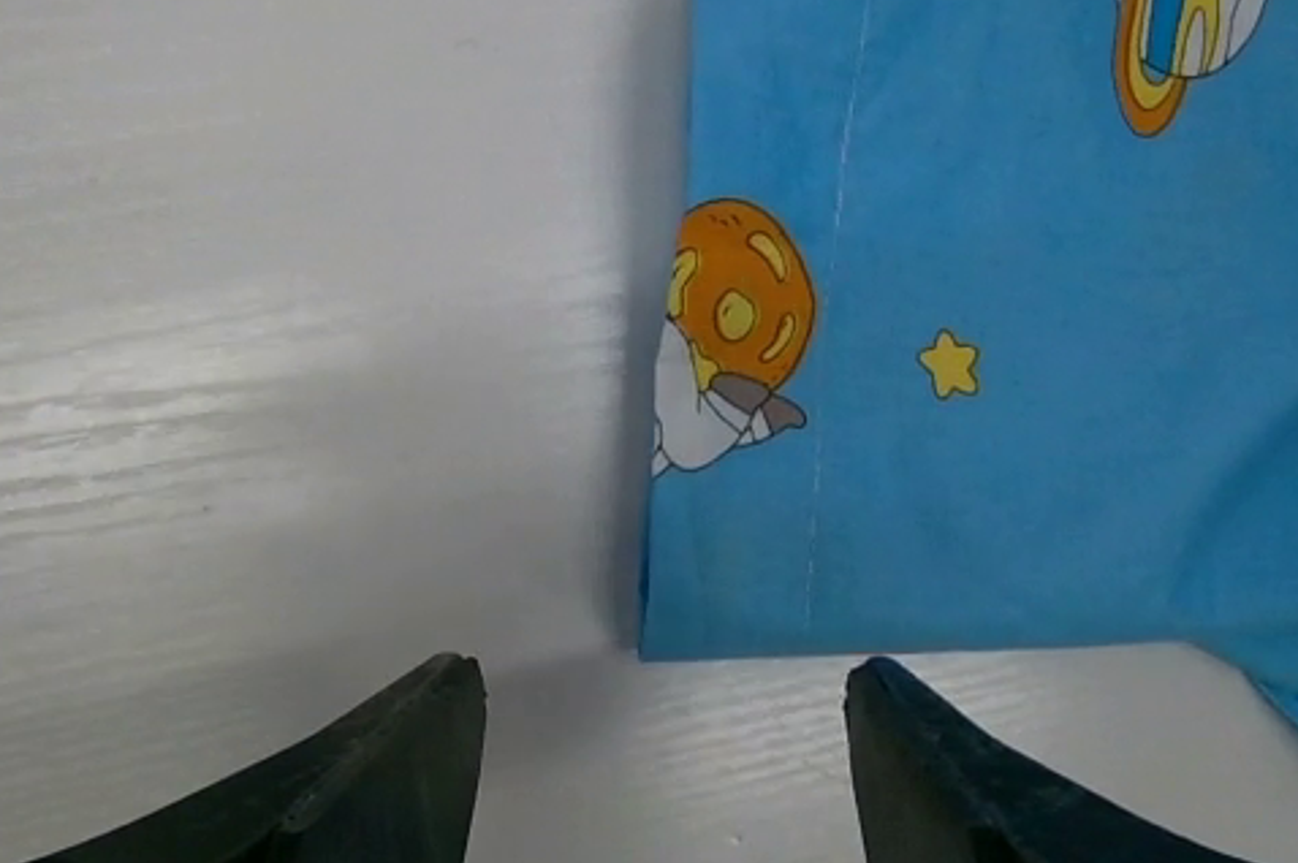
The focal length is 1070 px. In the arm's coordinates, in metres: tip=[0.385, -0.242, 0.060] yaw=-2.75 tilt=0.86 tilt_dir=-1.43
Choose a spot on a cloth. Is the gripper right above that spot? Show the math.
Cloth: pixel (1117, 291)
Going straight down, the gripper lands at: (609, 635)
Gap right in the picture ≈ 0.099 m
Gap up in the picture ≈ 0.063 m
Picture right, in the arm's axes = (cos(yaw), sin(yaw)) = (cos(-2.75), sin(-2.75)) = (-0.924, -0.382)
Picture up, in the arm's axes = (-sin(yaw), cos(yaw)) = (0.382, -0.924)
Move = gap right × picture right + gap up × picture up = 0.099 × (-0.924, -0.382) + 0.063 × (0.382, -0.924) = (-0.067, -0.096) m
New position = tip + move = (0.385, -0.242) + (-0.067, -0.096) = (0.318, -0.338) m
Distance to move = √((-0.067)² + (-0.096)²) = 0.117 m
Lined up (within 0.02 m)? 0.117 ≥ 0.02, so no
